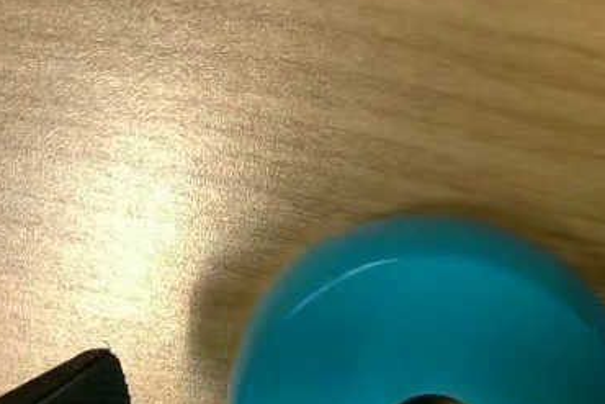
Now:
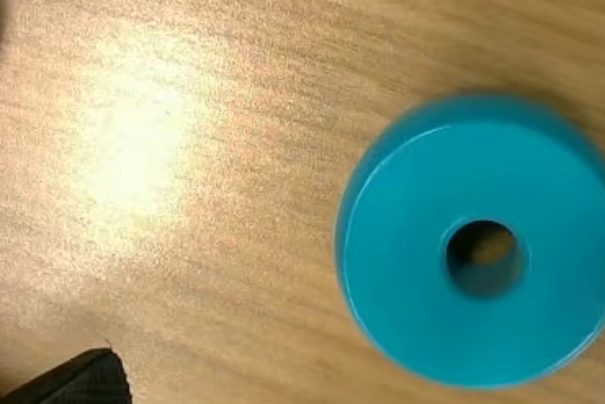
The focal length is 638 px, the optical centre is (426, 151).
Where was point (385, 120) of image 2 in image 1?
[302, 250]
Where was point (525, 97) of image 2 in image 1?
[482, 206]
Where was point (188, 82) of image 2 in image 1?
[48, 218]
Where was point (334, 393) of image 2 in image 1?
out of view
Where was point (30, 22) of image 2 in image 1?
out of view
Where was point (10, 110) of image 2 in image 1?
out of view
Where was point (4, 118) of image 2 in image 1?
out of view
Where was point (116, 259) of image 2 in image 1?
out of view
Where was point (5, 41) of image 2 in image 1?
out of view
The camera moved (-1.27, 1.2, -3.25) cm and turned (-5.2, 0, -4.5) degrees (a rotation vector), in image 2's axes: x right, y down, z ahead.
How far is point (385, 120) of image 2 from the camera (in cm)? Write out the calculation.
Match in image 1: (302, 250)
Lens distortion: small
With the camera's turn undone = (302, 250) rotated by (5.2, 0, 4.5) degrees = (298, 182)
Parallax in x = 298 - 385 = -87 px
Pixels from centre = 298 - 426 = -128 px
Depth = (focal length × move right - pixels from centre × move ahead) / parallax = (638 × (-1.27) - (-128) × (-3.25)) / (-87) = (-810.26 - 416) / (-87) = -1226.26 / (-87) = 14.1 cm
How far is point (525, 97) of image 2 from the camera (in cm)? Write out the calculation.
Match in image 1: (482, 206)
Lens distortion: small
With the camera's turn undone = (482, 206) rotated by (5.2, 0, 4.5) degrees = (480, 152)
Parallax in y = 152 - 97 = 55 px
Pixels from centre = 152 - 151 = 1 px
Depth = (focal length × move down - pixels from centre × move ahead) / parallax = (638 × 1.2 - 1 × (-3.25)) / 55 = (765.6 - (-3.25)) / 55 = 768.85 / 55 = 14.0 cm
